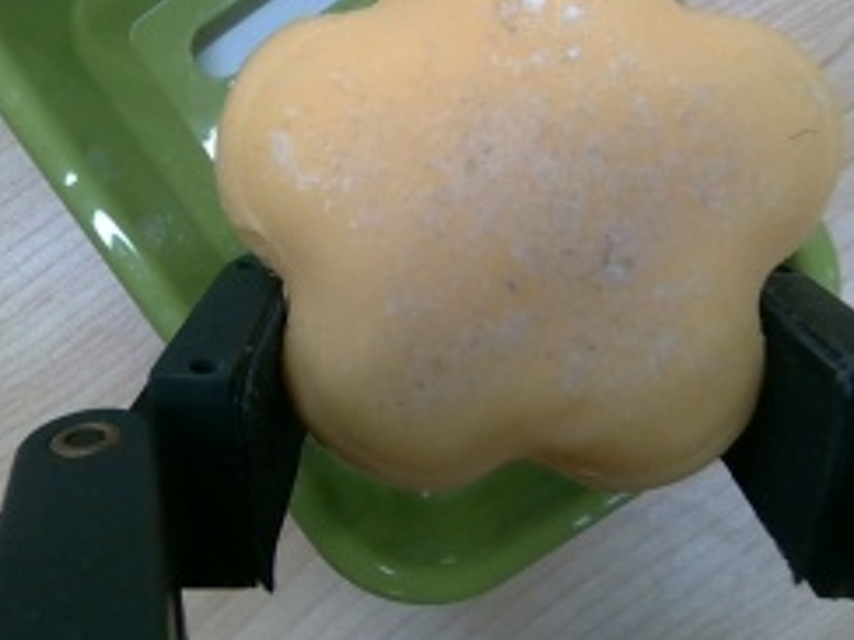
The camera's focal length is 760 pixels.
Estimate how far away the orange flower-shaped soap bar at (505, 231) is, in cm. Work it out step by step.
True span ≈ 5.7 cm
Endpoints: (333, 450), (682, 8)
Span in pixels = √((682 - 333)² + (450 - 8)²) = 563 px
Distance from the camera = focal length × true span / span in pixels = 760 × 5.7 / 563 = 7.7 cm
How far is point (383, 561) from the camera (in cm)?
11.7
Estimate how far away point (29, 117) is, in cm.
11.0
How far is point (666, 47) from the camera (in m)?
0.073
